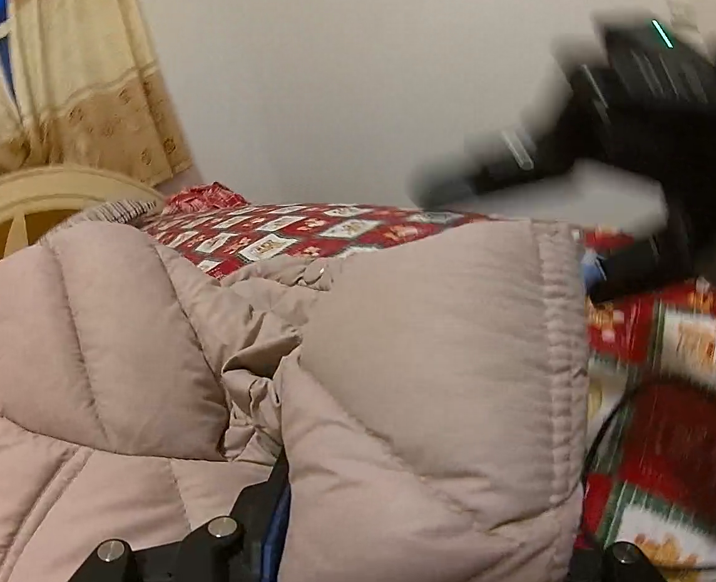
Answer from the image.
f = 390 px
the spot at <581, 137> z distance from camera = 3.6 in.
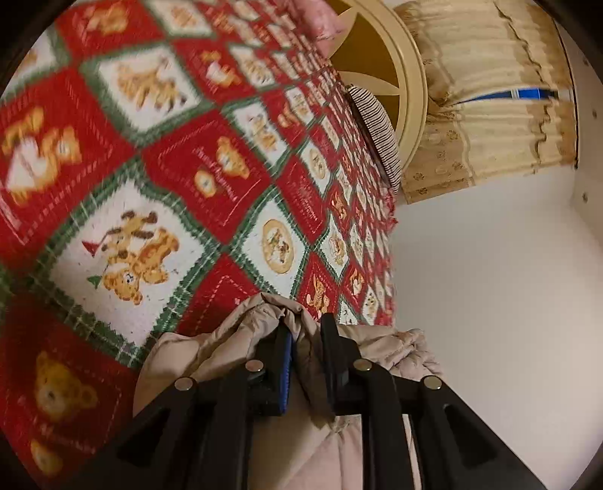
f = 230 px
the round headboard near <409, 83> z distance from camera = 38.4 in.
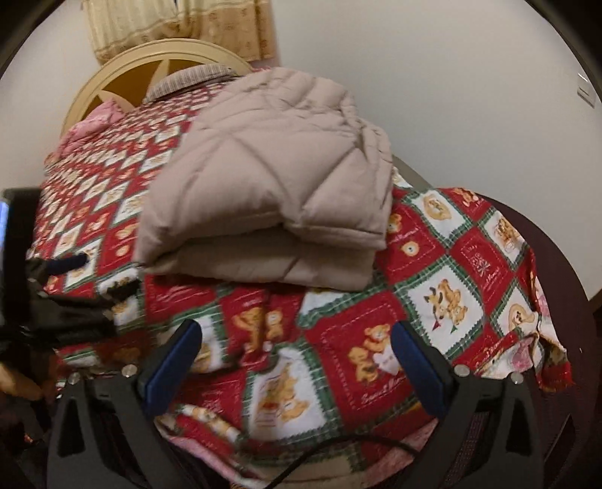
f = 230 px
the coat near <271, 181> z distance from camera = 5.1 in.
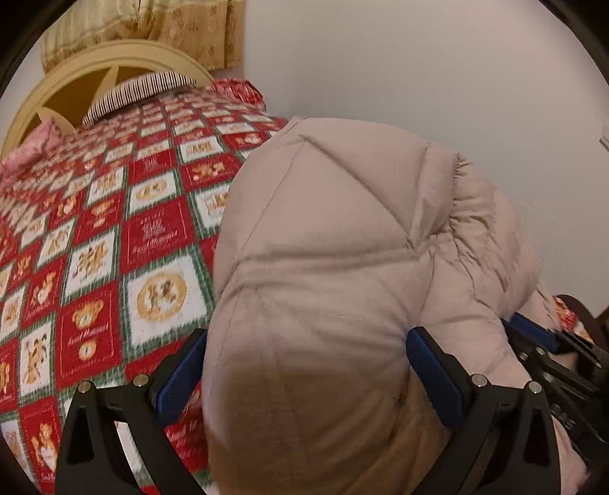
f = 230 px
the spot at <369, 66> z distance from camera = 34.9 in.
